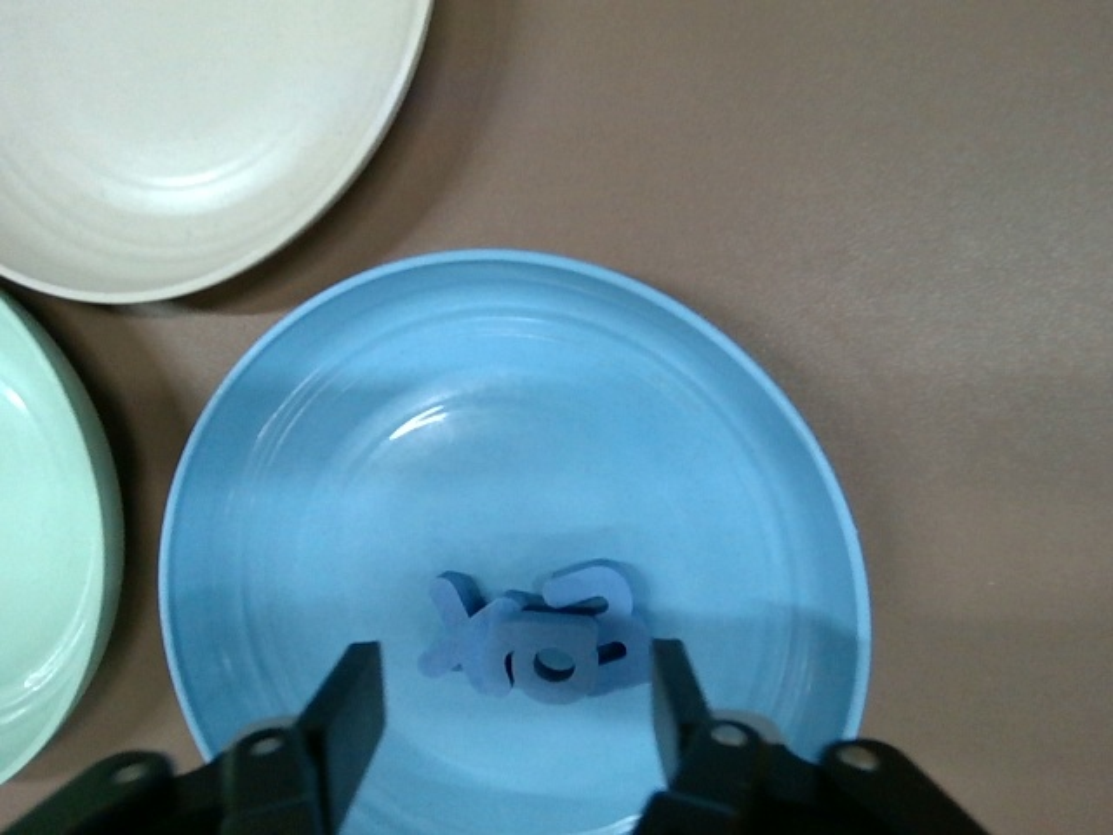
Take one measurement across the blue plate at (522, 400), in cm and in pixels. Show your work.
Actual size ≈ 19.2 cm
Opposite edges: (160, 542), (859, 542)
Size in pixels = 859 - 160 = 699 px
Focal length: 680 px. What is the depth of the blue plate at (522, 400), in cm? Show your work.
Distance from the camera = focal length · actual size / size in pixels = 680 · 19.2 / 699 = 18.7 cm
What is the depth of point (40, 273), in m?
0.21
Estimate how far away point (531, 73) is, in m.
0.19
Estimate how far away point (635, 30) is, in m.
0.19
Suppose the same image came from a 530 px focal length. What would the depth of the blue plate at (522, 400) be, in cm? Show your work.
Distance from the camera = focal length · actual size / size in pixels = 530 · 19.2 / 699 = 14.6 cm
